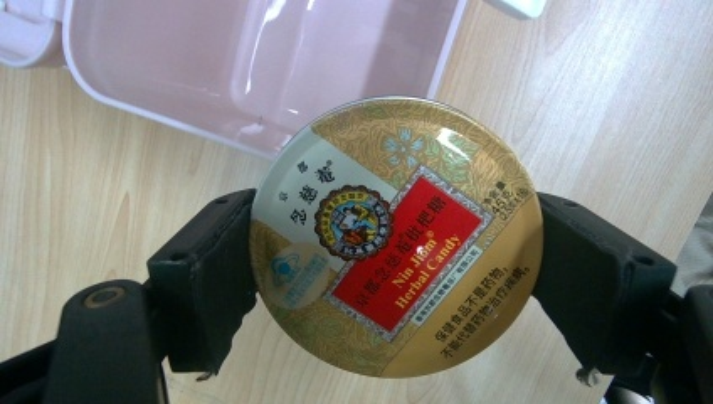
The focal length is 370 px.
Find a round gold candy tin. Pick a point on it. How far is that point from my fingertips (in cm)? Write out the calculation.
Where the fingertips would meet: pixel (387, 226), depth ~ 11.4 cm
Round gold candy tin: pixel (397, 224), depth ~ 8.2 cm
Forward = object depth - fingertip depth = 8.2 - 11.4 = -3.2 cm
Right of the fingertips ~ 0.0 cm
Down from the fingertips ~ -0.2 cm
Distance = sqrt(forward**2 + right**2 + down**2) = sqrt((-3.2)**2 + 0.0**2 + (-0.2)**2) = 3.2 cm
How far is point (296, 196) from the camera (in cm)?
8.2
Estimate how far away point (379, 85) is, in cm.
25.6
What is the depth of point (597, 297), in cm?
7.1
